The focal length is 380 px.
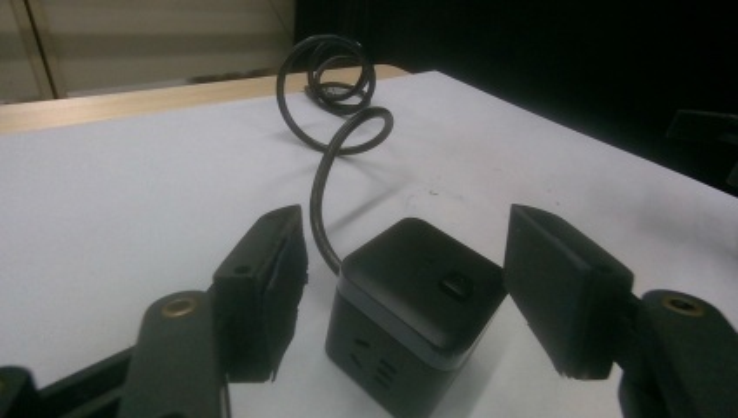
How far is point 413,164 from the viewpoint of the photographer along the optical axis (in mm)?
357

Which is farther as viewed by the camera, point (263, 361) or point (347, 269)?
point (347, 269)

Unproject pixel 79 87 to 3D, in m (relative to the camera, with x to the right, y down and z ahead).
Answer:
(-0.929, -0.389, 1.200)

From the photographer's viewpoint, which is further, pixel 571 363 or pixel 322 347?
pixel 322 347

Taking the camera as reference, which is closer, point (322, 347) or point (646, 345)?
point (646, 345)

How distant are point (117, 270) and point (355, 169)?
0.623 ft

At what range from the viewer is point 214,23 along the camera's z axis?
1.392m

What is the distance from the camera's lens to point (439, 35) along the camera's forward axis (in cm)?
101.7

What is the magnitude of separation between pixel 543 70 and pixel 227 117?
0.716 meters

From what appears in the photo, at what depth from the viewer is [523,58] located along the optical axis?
0.842m

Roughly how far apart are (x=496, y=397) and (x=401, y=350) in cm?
7.2

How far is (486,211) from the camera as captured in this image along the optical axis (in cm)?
31.7

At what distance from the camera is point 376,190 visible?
30.9 cm

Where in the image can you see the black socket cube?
(415, 302)

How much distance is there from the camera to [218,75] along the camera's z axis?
151.4 cm

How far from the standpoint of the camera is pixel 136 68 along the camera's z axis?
1287 millimetres

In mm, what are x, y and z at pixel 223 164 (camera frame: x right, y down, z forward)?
(-113, -35, 294)

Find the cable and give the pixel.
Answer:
[319, 188]

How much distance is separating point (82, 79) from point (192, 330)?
150.4 centimetres
